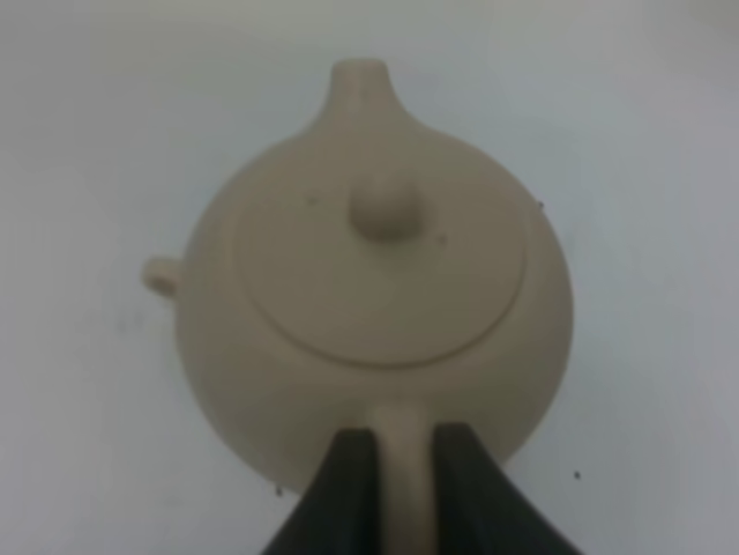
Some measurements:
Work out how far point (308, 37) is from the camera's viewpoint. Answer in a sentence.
The depth is 38.5 centimeters.
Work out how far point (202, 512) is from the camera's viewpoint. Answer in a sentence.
The depth is 28.1 centimeters.
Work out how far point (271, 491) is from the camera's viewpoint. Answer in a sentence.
The depth is 29.1 centimeters.
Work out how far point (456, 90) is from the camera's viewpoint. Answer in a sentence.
The depth is 39.8 centimeters.
